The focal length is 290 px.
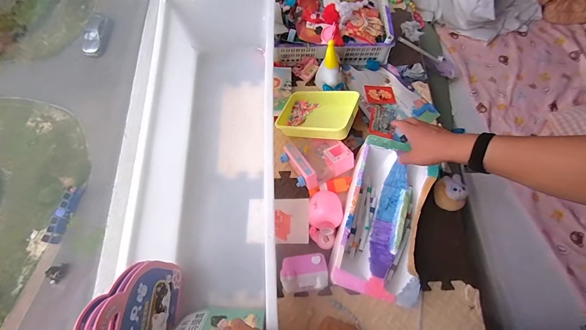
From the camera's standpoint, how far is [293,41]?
0.828 metres

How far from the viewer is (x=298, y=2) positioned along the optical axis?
2.771ft

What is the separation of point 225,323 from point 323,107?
0.567 m

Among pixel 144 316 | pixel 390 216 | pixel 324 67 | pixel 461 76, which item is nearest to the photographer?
pixel 144 316

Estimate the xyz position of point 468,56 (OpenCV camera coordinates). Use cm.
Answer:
(68.1, -42.2, 113.1)

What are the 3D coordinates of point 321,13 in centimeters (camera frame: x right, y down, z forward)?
(8.4, -44.5, 85.7)

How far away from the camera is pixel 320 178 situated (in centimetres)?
73.3

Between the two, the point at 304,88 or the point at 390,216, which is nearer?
the point at 390,216

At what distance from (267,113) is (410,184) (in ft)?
1.275

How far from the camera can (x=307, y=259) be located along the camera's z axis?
1.971ft

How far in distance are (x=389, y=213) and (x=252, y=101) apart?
0.460 metres

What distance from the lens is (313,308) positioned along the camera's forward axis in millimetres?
660

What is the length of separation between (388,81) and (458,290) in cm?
58.7

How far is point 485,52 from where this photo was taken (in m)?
1.137

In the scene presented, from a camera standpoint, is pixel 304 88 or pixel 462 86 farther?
pixel 462 86

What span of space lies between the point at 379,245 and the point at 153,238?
0.623 m

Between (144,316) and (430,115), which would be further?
(430,115)

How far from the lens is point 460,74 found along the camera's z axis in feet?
3.475

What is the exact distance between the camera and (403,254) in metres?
0.654

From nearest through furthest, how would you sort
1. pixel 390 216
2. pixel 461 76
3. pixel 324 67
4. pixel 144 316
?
pixel 144 316, pixel 390 216, pixel 324 67, pixel 461 76

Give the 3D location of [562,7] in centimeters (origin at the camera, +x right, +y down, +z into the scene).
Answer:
(109.5, -64.0, 118.5)

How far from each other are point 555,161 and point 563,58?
1.060 meters

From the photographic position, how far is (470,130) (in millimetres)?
1079
